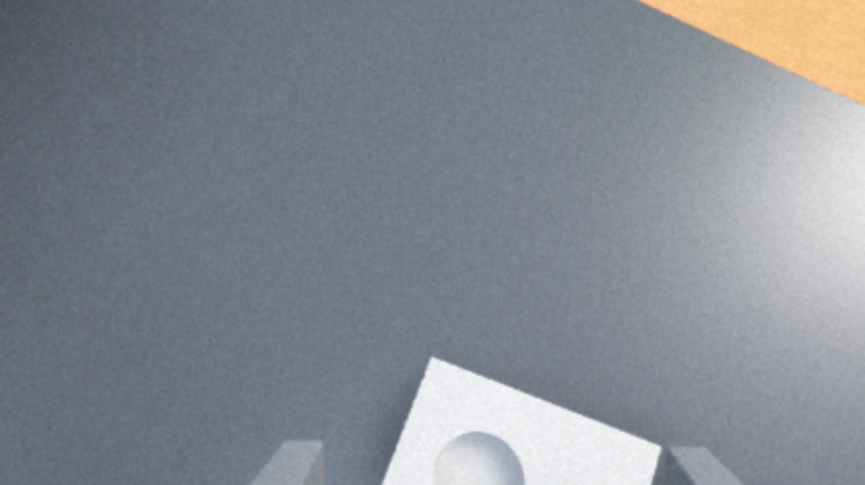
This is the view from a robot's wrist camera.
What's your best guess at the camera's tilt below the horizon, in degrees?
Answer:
69
